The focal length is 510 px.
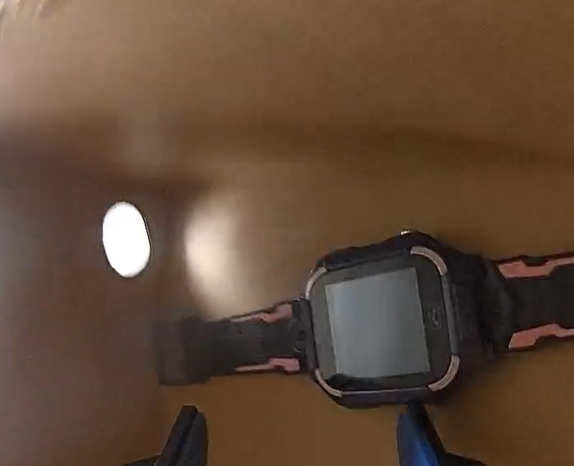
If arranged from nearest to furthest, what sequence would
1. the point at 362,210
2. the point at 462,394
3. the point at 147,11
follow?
the point at 147,11 < the point at 462,394 < the point at 362,210

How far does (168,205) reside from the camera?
180 mm

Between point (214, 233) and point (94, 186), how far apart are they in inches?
1.75

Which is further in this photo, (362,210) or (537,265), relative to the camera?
(362,210)

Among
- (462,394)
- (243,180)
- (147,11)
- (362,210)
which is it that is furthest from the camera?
(243,180)

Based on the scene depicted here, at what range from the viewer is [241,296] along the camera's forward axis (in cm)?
15.6

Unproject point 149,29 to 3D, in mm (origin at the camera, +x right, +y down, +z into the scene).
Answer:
(-27, -41, 93)

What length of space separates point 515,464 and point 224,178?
0.12 metres

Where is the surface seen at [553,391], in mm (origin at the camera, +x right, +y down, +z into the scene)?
(59, 34, 97)

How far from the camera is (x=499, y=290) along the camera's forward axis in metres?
0.10

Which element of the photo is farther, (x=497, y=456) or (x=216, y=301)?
(x=216, y=301)

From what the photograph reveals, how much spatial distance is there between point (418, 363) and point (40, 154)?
12.6 cm

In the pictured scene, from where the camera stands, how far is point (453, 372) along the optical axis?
0.10 m

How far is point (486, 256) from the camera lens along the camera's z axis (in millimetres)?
108

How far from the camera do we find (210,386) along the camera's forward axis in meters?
0.16

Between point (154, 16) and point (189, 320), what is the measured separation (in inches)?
4.13

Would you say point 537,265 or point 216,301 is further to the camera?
point 216,301

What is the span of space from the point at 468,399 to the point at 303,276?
5.6cm

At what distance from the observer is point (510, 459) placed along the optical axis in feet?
0.33

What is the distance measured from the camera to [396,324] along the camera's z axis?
10.7cm

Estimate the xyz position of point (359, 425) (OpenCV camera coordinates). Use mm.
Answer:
(19, 50, 126)

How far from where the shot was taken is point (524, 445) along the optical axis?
0.325ft
